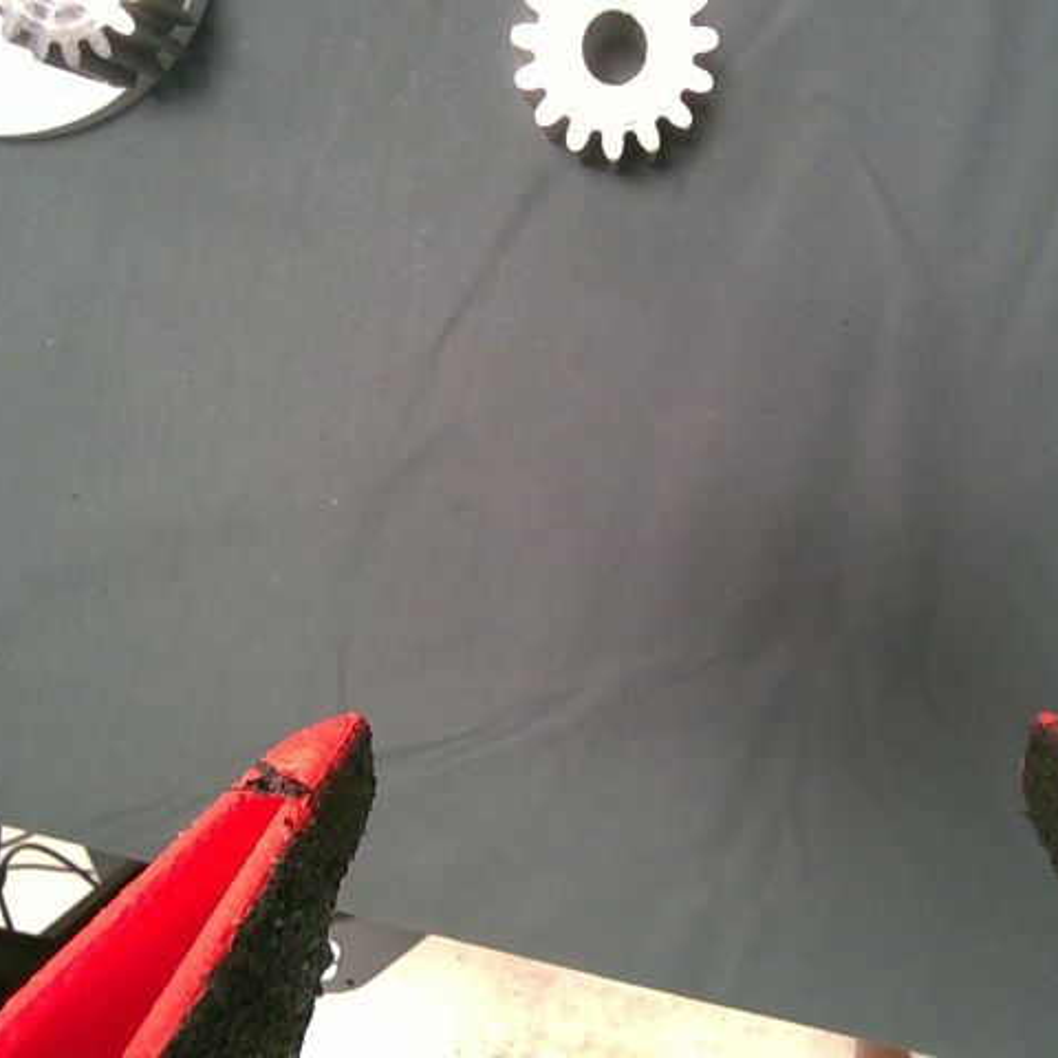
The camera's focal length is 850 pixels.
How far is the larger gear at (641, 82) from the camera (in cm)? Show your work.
Actual span: about 4.8 cm
Endpoints: (516, 82), (713, 82)
Span in pixels = 713 - 516 = 197 px
Distance = focal length * actual span / span in pixels = 850 * 4.8 / 197 = 20.7 cm
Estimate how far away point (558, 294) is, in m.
0.249
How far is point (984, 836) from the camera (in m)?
0.300
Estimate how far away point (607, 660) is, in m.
0.282
